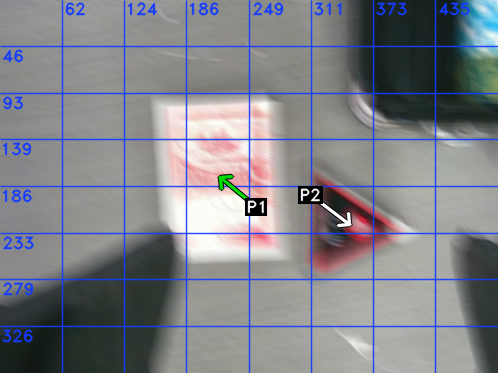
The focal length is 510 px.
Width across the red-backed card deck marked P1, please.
about 6.5 centimeters
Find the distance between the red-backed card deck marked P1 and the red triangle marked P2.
about 8.0 centimeters
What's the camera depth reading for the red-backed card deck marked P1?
about 28.8 centimeters
